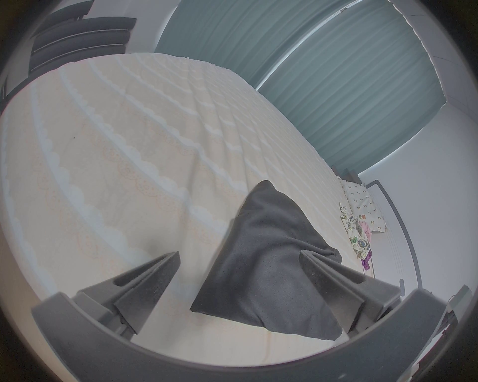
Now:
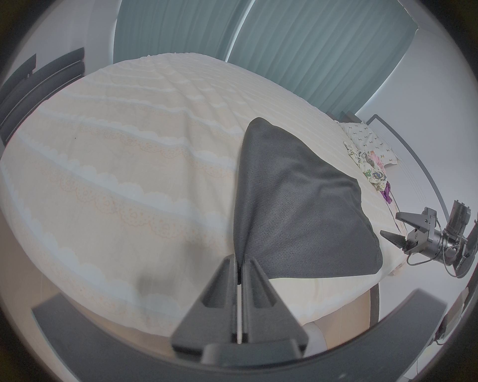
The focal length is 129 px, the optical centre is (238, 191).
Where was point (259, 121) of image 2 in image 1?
[266, 184]
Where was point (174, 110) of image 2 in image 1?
[186, 142]
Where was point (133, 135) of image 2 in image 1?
[133, 164]
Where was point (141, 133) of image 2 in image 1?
[142, 164]
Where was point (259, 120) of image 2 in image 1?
[266, 183]
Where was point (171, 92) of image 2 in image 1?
[191, 116]
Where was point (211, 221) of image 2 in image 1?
[188, 292]
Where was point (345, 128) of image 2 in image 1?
[345, 186]
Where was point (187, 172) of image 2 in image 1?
[177, 233]
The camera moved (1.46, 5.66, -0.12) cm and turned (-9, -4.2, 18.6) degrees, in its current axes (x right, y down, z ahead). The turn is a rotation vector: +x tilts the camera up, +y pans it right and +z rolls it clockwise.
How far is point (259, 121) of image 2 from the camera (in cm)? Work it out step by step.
In image 1: (266, 184)
Lens distortion: too large to triangulate
Depth by eye: about 20.1 cm
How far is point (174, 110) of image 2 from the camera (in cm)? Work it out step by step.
In image 1: (186, 142)
Lens distortion: too large to triangulate
Depth by eye: about 17.4 cm
